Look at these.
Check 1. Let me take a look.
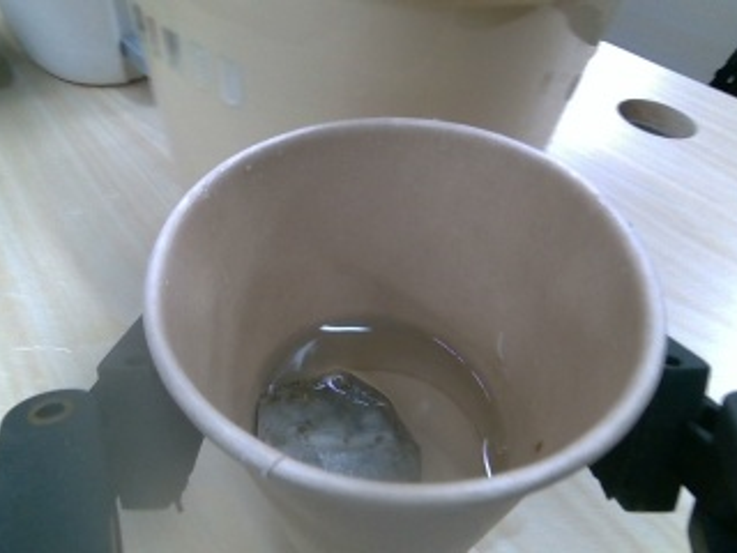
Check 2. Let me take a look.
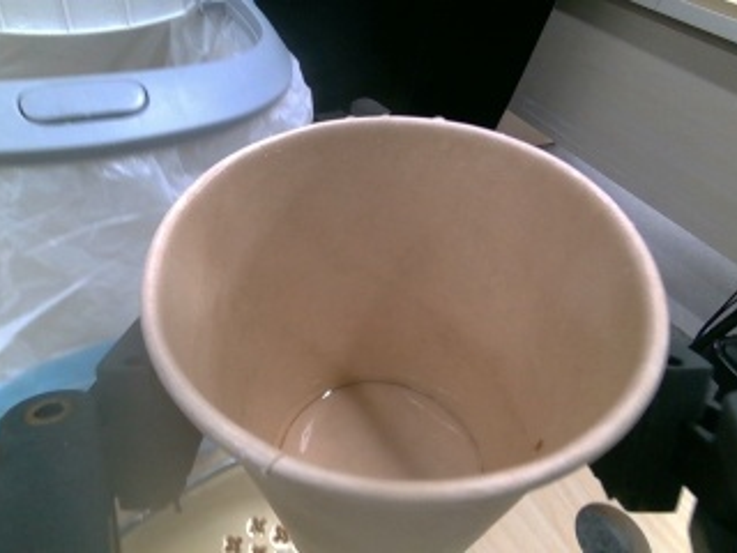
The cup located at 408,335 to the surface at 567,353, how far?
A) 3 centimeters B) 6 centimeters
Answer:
B) 6 centimeters
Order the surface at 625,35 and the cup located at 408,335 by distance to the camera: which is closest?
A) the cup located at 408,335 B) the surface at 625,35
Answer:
A) the cup located at 408,335
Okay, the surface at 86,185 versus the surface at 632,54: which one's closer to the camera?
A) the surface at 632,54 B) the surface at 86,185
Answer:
B) the surface at 86,185
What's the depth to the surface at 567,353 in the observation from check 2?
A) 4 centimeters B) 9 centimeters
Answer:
B) 9 centimeters
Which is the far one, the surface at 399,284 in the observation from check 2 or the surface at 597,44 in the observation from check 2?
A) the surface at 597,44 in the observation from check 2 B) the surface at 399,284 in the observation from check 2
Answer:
A) the surface at 597,44 in the observation from check 2
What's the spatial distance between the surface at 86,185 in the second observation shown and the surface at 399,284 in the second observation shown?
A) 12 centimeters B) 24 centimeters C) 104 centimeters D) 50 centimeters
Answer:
A) 12 centimeters
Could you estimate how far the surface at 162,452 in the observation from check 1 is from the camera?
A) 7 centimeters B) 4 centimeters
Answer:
A) 7 centimeters
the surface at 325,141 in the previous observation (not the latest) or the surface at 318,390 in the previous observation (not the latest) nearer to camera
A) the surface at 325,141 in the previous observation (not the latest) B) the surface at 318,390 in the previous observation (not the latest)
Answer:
A) the surface at 325,141 in the previous observation (not the latest)
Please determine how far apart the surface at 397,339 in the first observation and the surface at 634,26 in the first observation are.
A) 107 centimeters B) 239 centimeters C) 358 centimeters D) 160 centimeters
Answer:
D) 160 centimeters
